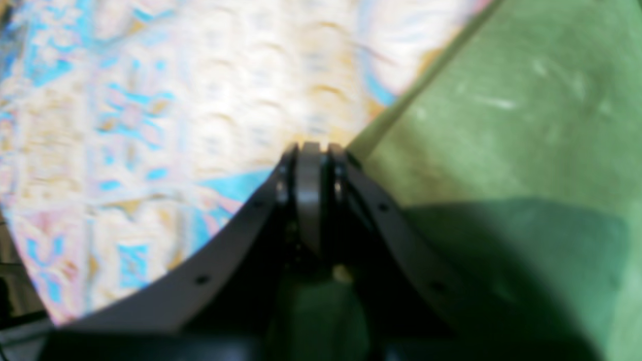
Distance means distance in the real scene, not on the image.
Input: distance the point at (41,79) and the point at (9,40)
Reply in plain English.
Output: In the real scene, the point at (41,79) and the point at (9,40) are separated by 5.1cm, point to point.
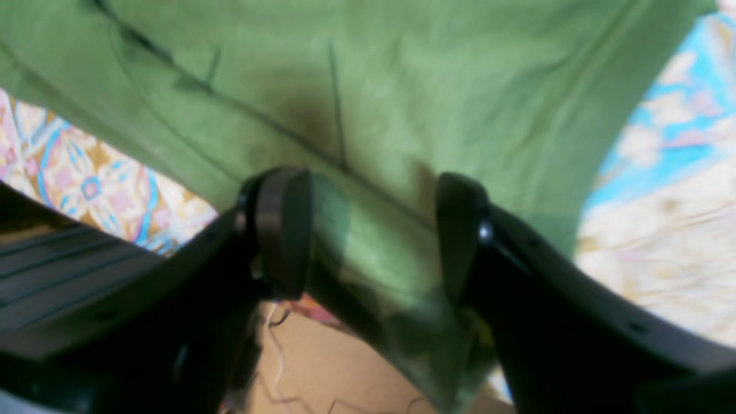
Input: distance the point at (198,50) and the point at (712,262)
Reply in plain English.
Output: In the real scene, the point at (198,50) and the point at (712,262) are separated by 24.4cm, point to point.
